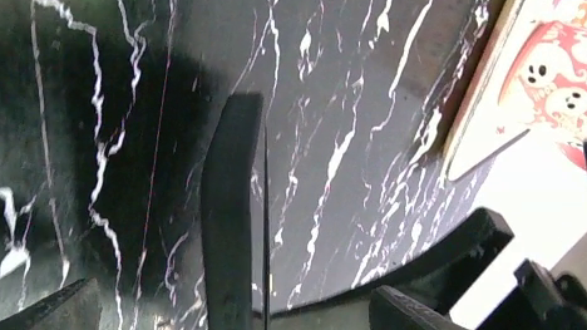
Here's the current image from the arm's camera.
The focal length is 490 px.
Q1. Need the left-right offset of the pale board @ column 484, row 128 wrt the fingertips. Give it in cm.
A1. 21.7 centimetres to the right

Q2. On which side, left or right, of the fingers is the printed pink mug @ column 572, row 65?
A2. Right

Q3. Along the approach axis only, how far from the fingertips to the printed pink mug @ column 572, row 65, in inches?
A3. 10.0 inches

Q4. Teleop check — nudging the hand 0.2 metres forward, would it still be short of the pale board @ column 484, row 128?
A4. Yep

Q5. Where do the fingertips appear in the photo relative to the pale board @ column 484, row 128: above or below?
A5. Below

